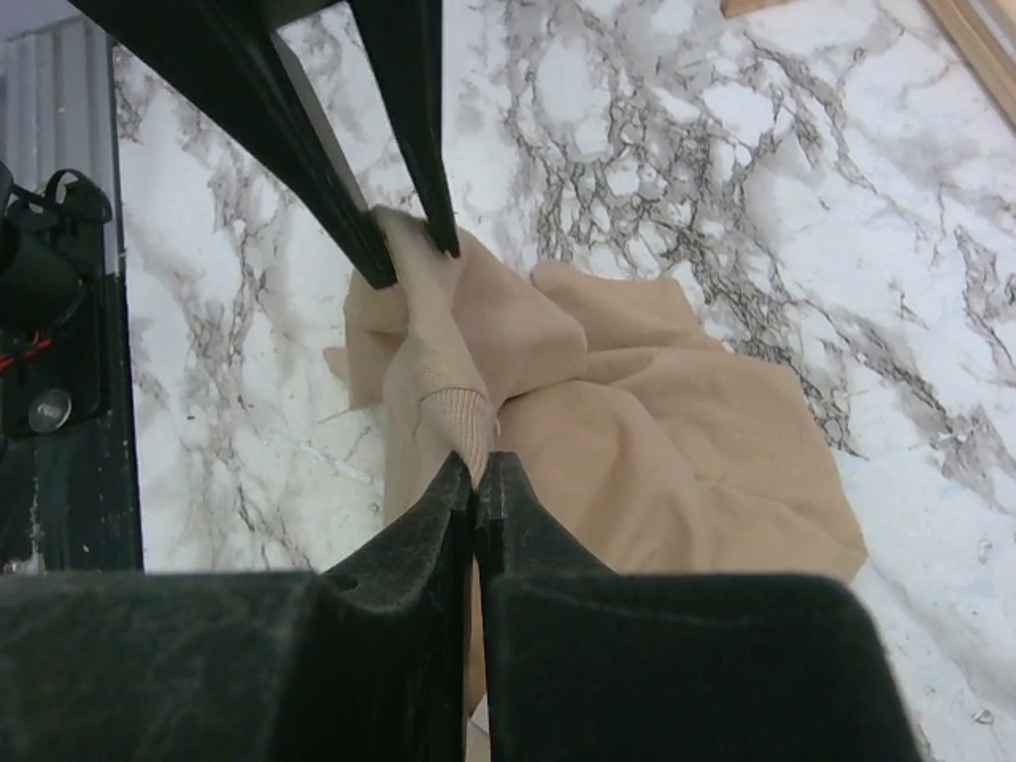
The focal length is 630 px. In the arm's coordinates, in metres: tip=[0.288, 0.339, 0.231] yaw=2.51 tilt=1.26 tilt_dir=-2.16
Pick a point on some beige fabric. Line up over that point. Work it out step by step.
Beige fabric: at (672, 448)
Where the gripper would land: (538, 559)
Error right in the picture ≈ 0.070 m
Error up in the picture ≈ 0.044 m
Picture right, in the arm's axes = (cos(yaw), sin(yaw)) = (cos(2.51), sin(2.51)) = (-0.807, 0.590)
Picture up, in the arm's axes = (-sin(yaw), cos(yaw)) = (-0.590, -0.807)
Move = error right × picture right + error up × picture up = 0.070 × (-0.807, 0.590) + 0.044 × (-0.590, -0.807) = (-0.082, 0.006) m
Goal = tip + move = (0.288, 0.339) + (-0.082, 0.006) = (0.206, 0.345) m
Length of the move = √((-0.082)² + 0.006²) = 0.082 m
Lined up before moving (within 0.02 m)? 0.082 ≥ 0.02, so no
